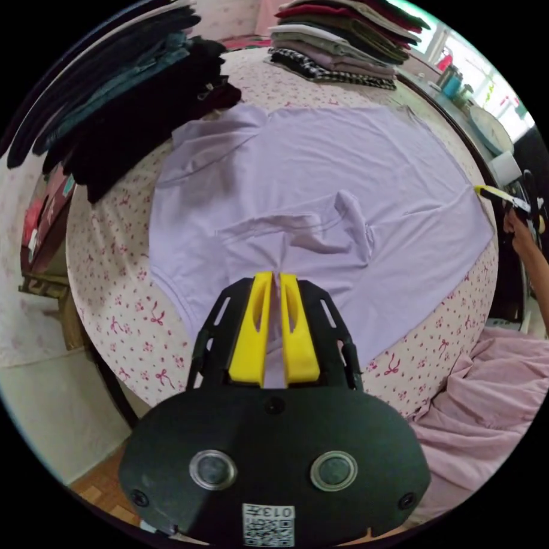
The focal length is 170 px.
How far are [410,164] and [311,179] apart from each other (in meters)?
0.234

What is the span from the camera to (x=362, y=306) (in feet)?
0.655

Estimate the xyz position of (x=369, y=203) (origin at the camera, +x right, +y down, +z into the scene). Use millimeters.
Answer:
(141, -107, 216)

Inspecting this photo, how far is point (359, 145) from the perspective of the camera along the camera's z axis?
23.2 cm

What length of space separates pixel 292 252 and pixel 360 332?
0.452ft

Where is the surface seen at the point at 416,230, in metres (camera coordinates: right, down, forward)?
(0.231, -0.072, 0.210)

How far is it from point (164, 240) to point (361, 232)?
10.90 inches

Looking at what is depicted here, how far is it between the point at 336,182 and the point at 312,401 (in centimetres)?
26.4

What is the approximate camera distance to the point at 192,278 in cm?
20.7

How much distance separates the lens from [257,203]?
0.217 m

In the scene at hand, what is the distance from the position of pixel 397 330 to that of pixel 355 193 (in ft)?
0.691

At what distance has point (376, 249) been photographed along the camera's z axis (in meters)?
0.206

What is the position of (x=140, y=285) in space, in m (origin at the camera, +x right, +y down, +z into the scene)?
(-0.205, 0.017, 0.211)

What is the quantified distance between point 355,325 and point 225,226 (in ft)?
0.706

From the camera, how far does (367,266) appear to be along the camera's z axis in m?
0.204

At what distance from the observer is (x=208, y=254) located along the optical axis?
210mm

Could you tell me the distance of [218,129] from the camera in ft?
0.745

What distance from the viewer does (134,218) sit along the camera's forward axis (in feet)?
0.735
